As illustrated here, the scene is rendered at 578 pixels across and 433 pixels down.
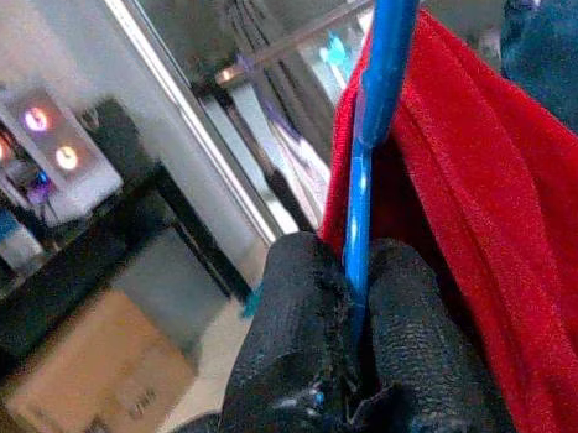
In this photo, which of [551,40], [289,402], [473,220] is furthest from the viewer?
[551,40]

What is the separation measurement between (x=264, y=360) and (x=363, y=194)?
3.3 centimetres

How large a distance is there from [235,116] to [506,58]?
388mm

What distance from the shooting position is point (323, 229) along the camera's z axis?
0.09 meters

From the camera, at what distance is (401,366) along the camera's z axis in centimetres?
6.2

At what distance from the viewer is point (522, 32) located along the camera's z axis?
0.44m

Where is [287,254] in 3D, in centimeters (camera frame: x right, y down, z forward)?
(0.0, 0.6, 7.9)

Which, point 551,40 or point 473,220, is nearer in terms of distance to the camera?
point 473,220

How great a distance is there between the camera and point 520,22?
0.46 meters

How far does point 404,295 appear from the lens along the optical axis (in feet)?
0.23

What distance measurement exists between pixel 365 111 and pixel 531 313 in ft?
0.15

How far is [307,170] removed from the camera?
64.1 centimetres

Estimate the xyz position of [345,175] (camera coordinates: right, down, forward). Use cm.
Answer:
(1.0, -0.7, 8.4)

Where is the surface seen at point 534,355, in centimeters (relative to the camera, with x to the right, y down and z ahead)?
(4.2, 2.4, 8.3)

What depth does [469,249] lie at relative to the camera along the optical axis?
0.09 meters

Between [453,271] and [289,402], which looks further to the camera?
[453,271]

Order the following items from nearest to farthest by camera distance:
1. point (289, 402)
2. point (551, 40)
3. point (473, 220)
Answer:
point (289, 402) < point (473, 220) < point (551, 40)

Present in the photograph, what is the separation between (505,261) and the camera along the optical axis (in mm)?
83

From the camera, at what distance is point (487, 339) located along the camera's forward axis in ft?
0.28

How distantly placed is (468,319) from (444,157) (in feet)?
0.09
